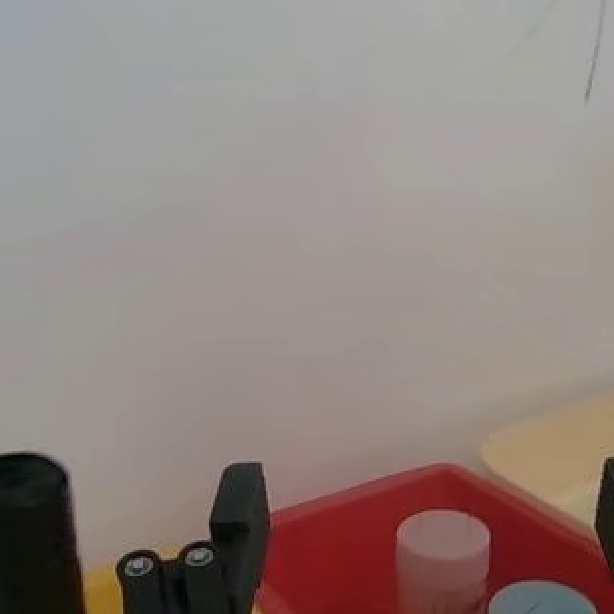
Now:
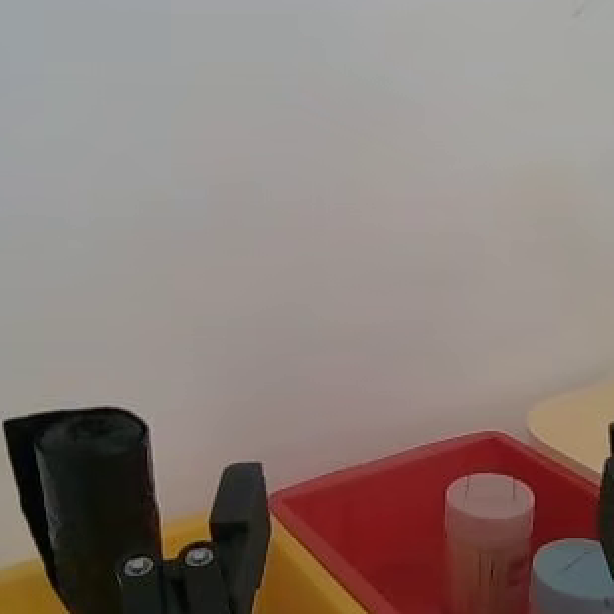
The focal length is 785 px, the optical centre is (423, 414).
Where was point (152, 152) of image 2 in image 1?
[77, 172]
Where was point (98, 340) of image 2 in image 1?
[19, 375]
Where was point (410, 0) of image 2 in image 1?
[356, 17]
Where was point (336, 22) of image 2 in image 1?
[278, 38]
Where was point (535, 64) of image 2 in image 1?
[486, 85]
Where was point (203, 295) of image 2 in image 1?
[136, 324]
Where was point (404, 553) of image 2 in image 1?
[355, 593]
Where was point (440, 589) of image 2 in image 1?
out of view
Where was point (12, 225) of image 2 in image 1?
out of view
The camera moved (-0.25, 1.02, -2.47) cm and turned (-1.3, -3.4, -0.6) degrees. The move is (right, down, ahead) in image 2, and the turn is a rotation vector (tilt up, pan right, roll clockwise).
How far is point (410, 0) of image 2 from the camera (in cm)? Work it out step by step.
Same point in image 1: (356, 17)
Lens distortion: small
Corrected for the turn = (356, 17) rotated by (1.3, 3.4, 0.6) degrees = (407, -5)
Shift in y = -5 - 0 = -5 px, too small to triangulate
Depth by eye ≈ 49.9 cm
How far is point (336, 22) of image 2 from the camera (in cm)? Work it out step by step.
Same point in image 1: (278, 38)
Lens distortion: small
Corrected for the turn = (278, 38) rotated by (1.3, 3.4, 0.6) degrees = (328, 18)
Shift in x = 328 - 336 = -8 px, too small to triangulate
Depth by eye ≈ 47.8 cm
